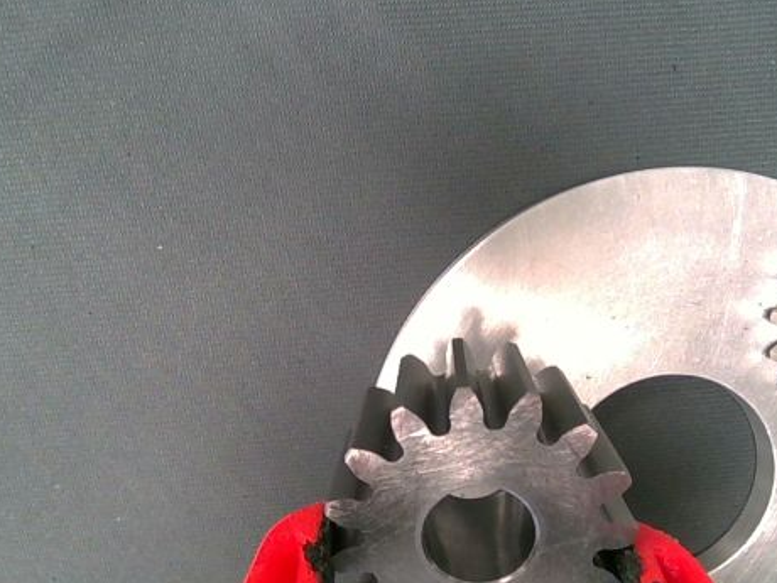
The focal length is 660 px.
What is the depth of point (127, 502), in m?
0.147
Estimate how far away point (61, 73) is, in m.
0.125
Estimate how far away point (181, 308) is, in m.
0.137
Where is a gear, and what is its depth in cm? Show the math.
Location: (482, 440)
Endpoints: (346, 454), (605, 548)
Size in the image = √((605 - 346)² + (548 - 454)²) = 276 px
True size ≈ 3.6 cm
Depth = focal length · true size / size in the image = 660 · 3.6 / 276 = 8.6 cm
